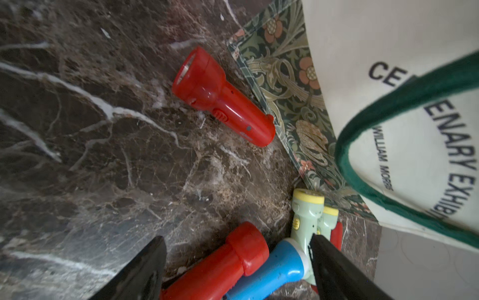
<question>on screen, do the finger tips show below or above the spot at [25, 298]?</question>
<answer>In the picture, the finger tips are above the spot at [25, 298].</answer>
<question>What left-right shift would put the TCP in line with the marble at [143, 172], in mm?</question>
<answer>About 85 mm left.</answer>
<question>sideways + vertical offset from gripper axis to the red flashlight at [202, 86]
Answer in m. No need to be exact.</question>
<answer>It's 0.03 m left and 0.07 m up.</answer>
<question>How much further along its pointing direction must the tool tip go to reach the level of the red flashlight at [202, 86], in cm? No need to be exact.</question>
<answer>8 cm from the fingertips.</answer>
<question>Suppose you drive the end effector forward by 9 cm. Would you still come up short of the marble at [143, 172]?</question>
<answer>nope</answer>
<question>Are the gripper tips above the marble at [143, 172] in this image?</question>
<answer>Nope.</answer>
